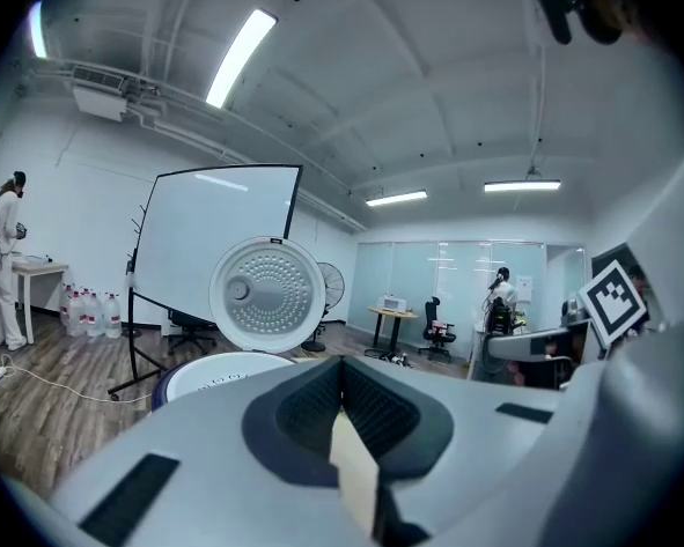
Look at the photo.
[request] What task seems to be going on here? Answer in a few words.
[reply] Possibly handling round white parts
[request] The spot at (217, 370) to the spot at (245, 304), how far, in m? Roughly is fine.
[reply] 0.15
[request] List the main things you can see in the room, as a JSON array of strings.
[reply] ["whiteboard on a stand", "round white object with raised dots", "large water bottles", "office chairs", "standing fan", "tables", "people", "ceiling lights", "black-and-white square marker"]
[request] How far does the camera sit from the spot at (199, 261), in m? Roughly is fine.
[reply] 0.76
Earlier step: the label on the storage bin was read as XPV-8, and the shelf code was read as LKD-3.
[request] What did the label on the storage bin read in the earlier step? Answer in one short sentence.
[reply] The storage bin label read XPV-8.
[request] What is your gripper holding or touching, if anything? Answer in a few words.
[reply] Possibly a thin, flat beige piece
